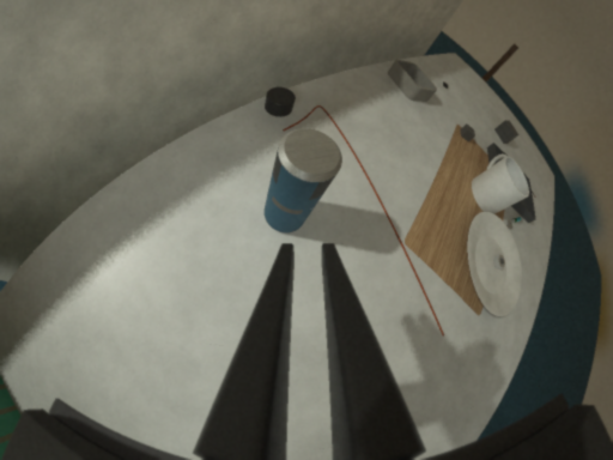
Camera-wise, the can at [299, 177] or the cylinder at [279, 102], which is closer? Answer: The can.
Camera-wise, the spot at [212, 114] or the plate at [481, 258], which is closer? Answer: The plate at [481, 258].
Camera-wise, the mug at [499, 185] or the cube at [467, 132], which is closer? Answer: The mug.
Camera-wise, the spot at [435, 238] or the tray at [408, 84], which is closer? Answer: The spot at [435, 238].
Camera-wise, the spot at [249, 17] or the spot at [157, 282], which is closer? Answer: The spot at [157, 282].
